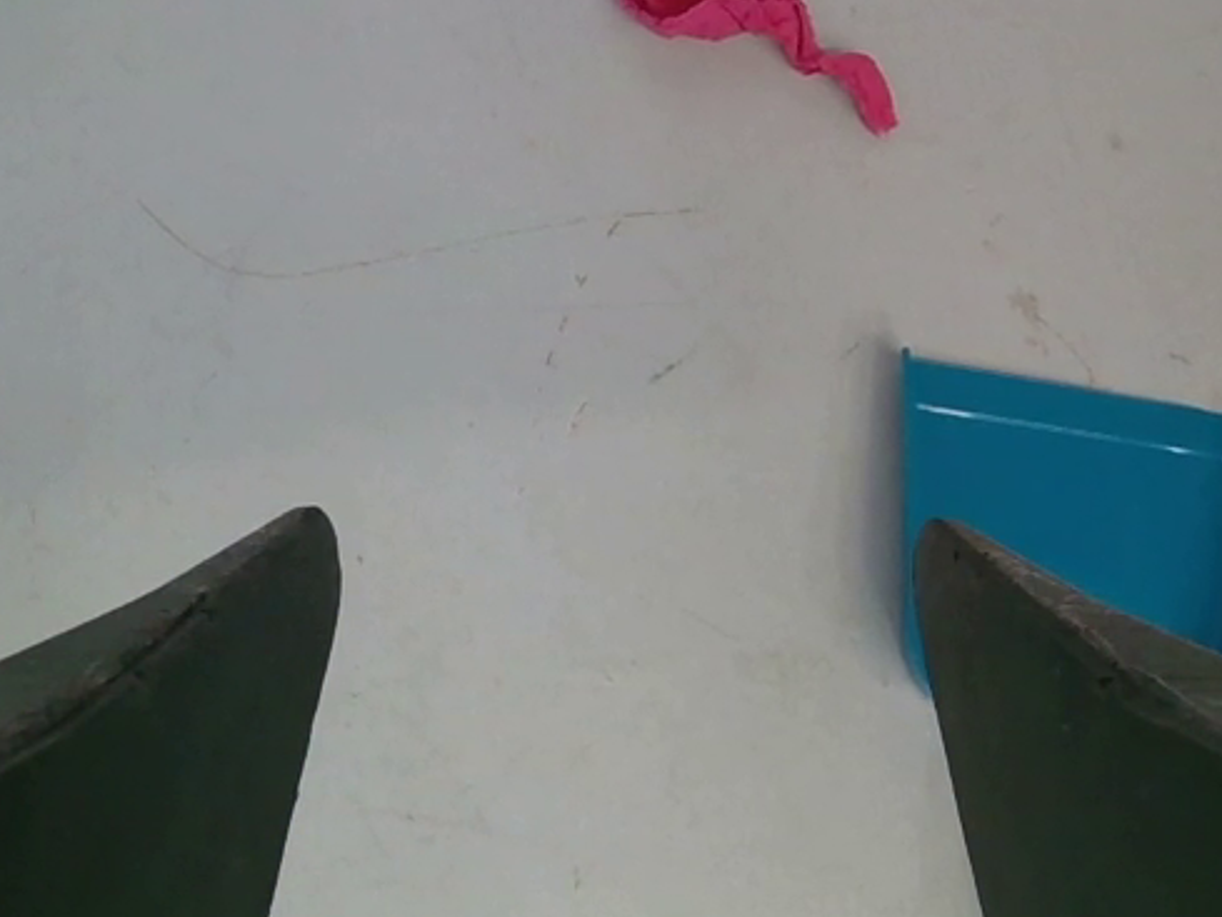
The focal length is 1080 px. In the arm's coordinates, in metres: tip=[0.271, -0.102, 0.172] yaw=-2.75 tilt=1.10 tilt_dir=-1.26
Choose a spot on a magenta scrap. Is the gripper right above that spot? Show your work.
Magenta scrap: at (745, 11)
Going straight down, the gripper lands at: (539, 603)
Gap right in the picture ≈ 0.061 m
Gap up in the picture ≈ 0.182 m
Picture right, in the arm's axes = (cos(yaw), sin(yaw)) = (cos(-2.75), sin(-2.75)) = (-0.924, -0.382)
Picture up, in the arm's axes = (-sin(yaw), cos(yaw)) = (0.382, -0.924)
Move = gap right × picture right + gap up × picture up = 0.061 × (-0.924, -0.382) + 0.182 × (0.382, -0.924) = (0.013, -0.191) m
Goal = tip + move = (0.271, -0.102) + (0.013, -0.191) = (0.284, -0.293) m
Length of the move = √(0.013² + (-0.191)²) = 0.191 m
Lined up (within 0.02 m)? 0.191 ≥ 0.02, so no
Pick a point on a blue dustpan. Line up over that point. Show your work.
Blue dustpan: at (1090, 528)
Going straight down, the gripper lands at: (539, 603)
Gap right in the picture ≈ 0.173 m
Gap up in the picture ≈ 0.023 m
Picture right, in the arm's axes = (cos(yaw), sin(yaw)) = (cos(-2.75), sin(-2.75)) = (-0.924, -0.382)
Picture up, in the arm's axes = (-sin(yaw), cos(yaw)) = (0.382, -0.924)
Move = gap right × picture right + gap up × picture up = 0.173 × (-0.924, -0.382) + 0.023 × (0.382, -0.924) = (-0.151, -0.087) m
Goal = tip + move = (0.271, -0.102) + (-0.151, -0.087) = (0.120, -0.189) m
Length of the move = √((-0.151)² + (-0.087)²) = 0.174 m
Lined up already (within 0.02 m)? 0.174 ≥ 0.02, so no
